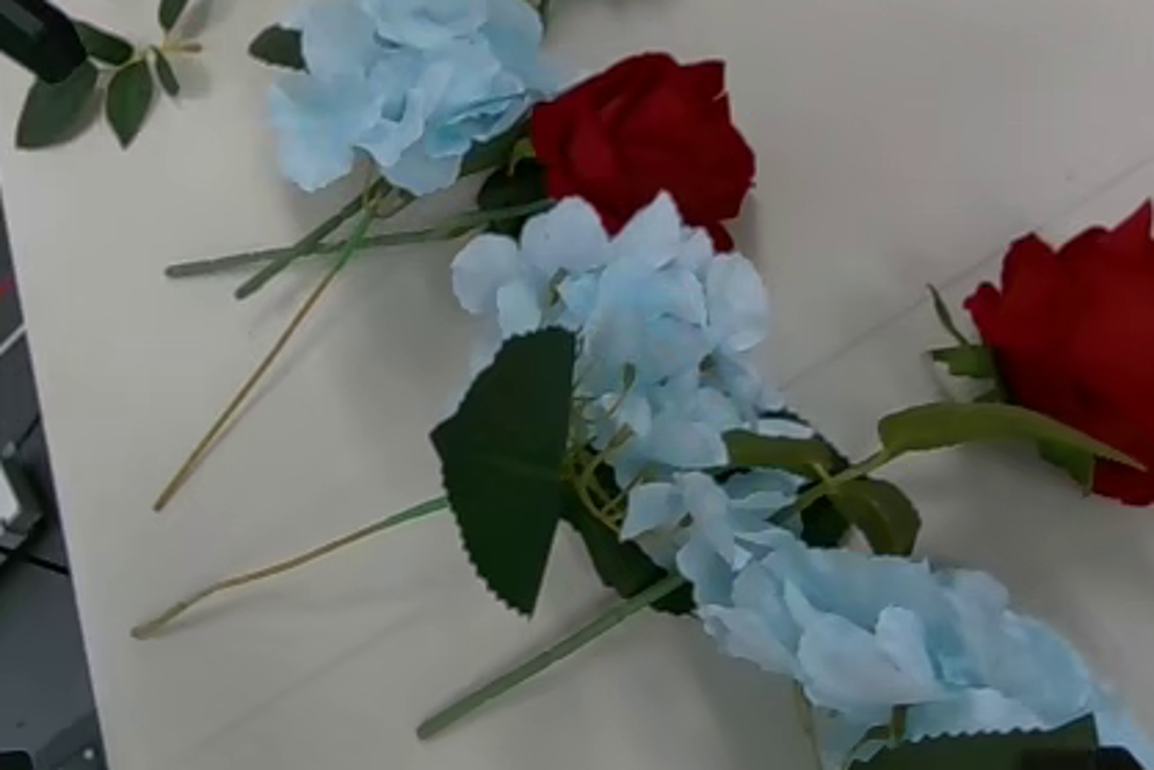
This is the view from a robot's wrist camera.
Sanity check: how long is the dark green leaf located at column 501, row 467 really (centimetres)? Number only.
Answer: 6.9
